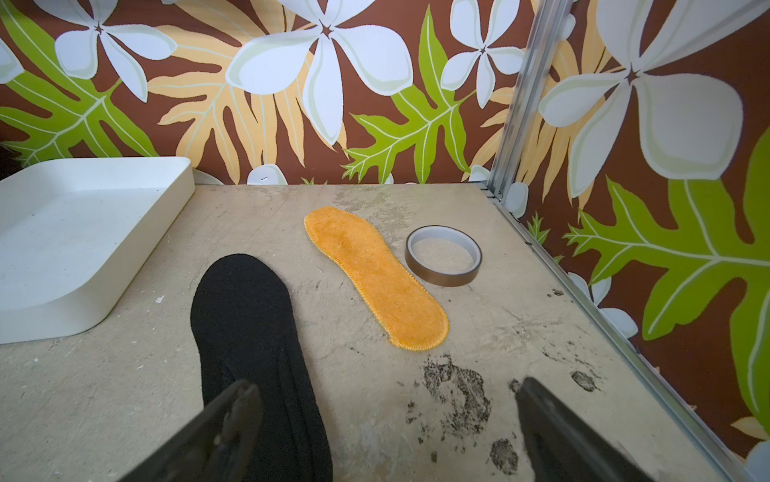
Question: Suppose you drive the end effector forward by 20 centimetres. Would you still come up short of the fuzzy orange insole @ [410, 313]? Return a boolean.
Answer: false

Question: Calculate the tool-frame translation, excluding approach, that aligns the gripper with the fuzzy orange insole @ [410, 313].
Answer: 2.4 centimetres to the right / 8.0 centimetres down

